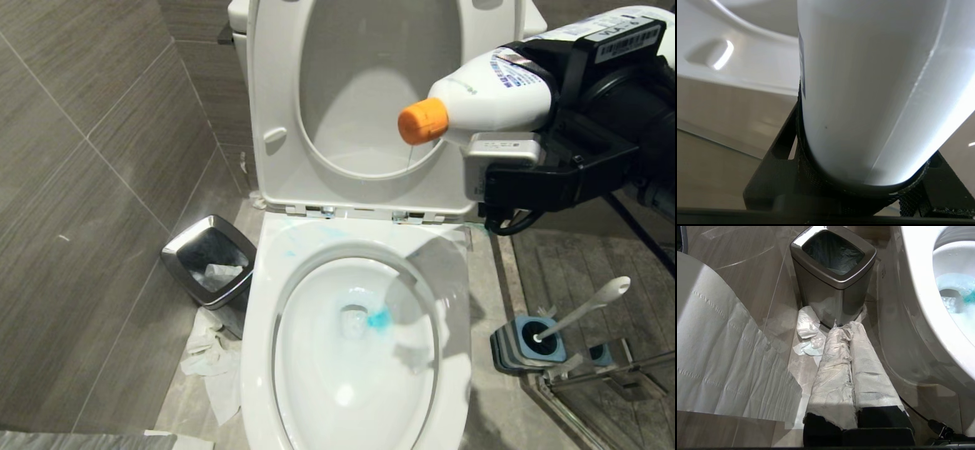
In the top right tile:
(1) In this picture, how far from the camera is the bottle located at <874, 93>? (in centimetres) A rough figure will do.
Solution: Somewhere near 5 centimetres.
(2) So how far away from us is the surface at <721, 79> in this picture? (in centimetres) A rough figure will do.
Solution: 26 centimetres or so.
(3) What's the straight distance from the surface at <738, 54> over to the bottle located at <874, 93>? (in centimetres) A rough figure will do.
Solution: It comes to 24 centimetres.
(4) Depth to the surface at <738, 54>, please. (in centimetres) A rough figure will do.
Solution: 24 centimetres or so.
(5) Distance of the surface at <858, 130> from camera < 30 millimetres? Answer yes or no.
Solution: no
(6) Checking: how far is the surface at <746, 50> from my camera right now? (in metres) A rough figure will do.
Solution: Approximately 0.24 metres.
